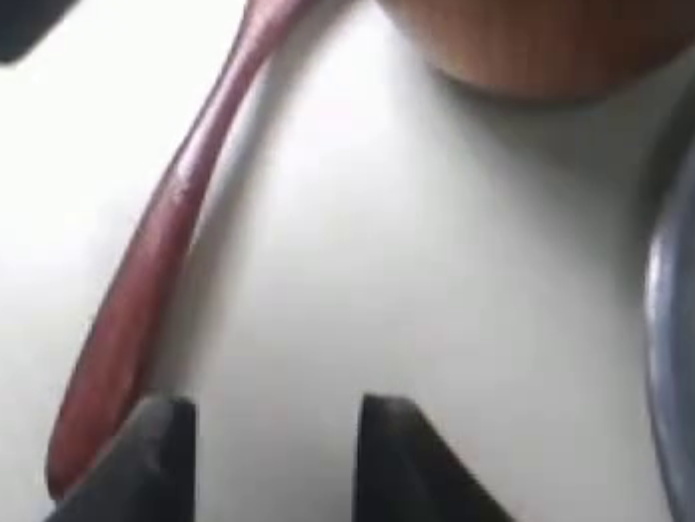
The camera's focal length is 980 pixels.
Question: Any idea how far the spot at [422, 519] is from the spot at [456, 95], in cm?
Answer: 13.2 centimetres.

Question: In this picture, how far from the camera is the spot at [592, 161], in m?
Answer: 0.198 metres.

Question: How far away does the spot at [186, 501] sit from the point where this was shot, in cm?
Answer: 11.0 centimetres.

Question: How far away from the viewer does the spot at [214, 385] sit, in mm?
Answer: 194 millimetres.

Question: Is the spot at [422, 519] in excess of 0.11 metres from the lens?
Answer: No.

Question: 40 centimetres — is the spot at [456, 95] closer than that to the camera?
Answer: Yes.

